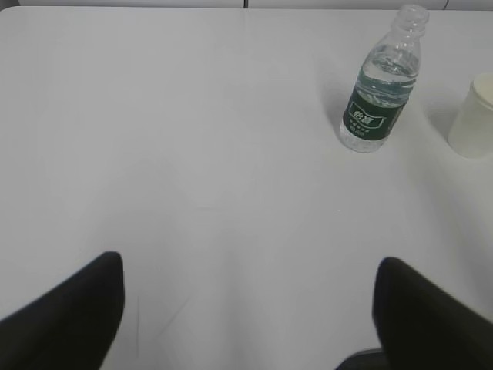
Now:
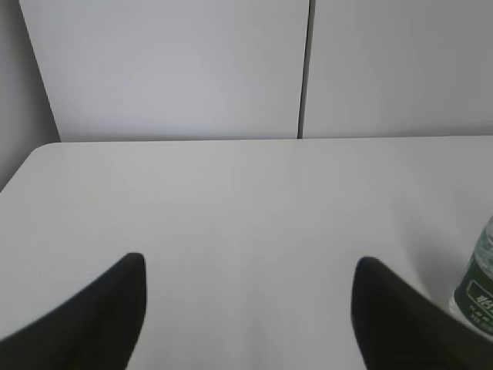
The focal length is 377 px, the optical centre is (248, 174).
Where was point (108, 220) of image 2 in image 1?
[169, 59]
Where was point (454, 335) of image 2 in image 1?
on the gripper
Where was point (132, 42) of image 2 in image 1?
out of view
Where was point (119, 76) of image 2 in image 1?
out of view
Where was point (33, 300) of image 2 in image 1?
[121, 107]
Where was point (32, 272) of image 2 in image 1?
[117, 89]
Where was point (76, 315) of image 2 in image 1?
on the gripper
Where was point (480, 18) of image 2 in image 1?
out of view
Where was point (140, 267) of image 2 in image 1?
on the gripper
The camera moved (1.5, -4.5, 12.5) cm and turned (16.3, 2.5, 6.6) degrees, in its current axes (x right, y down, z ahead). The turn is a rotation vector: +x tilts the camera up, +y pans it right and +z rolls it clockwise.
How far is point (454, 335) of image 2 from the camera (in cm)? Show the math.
In image 1: it moves with the camera, so can't triangulate
Depth ≈ 7.7 cm
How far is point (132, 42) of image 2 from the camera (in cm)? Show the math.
In image 1: out of view, so can't triangulate
Depth ≈ 53.2 cm
